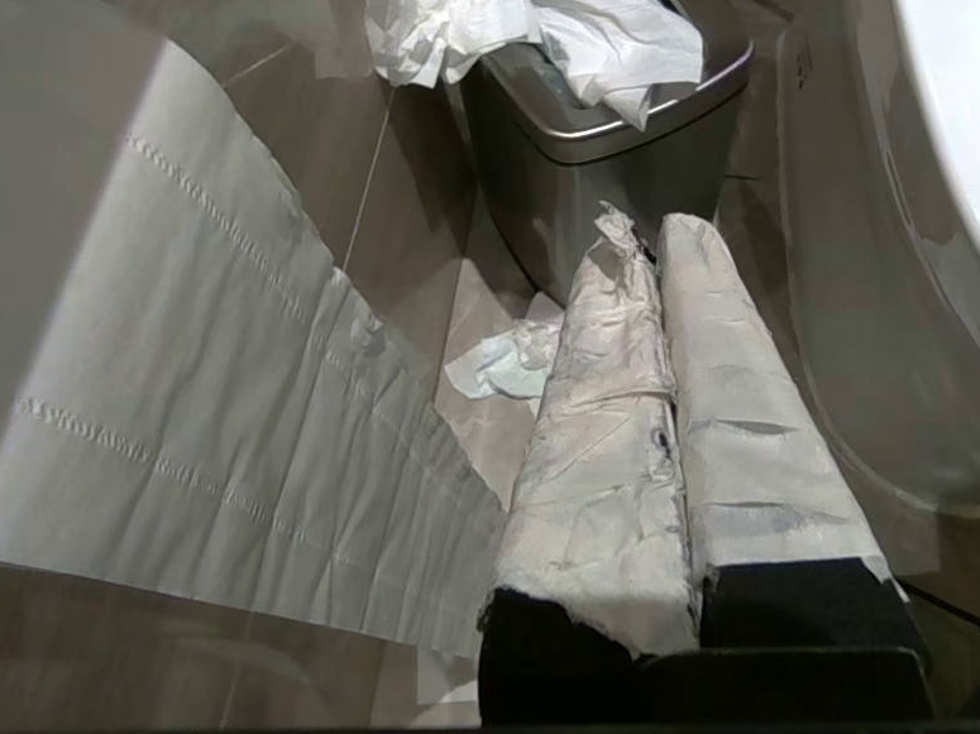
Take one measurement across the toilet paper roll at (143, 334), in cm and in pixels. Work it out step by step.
Actual size ≈ 9.4 cm
Endpoints: (96, 579), (197, 62)
Size in the image = sqrt((197 - 96)^2 + (579 - 62)^2) = 527 px
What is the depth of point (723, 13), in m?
0.567
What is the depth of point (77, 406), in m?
0.134
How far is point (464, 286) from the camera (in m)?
0.801
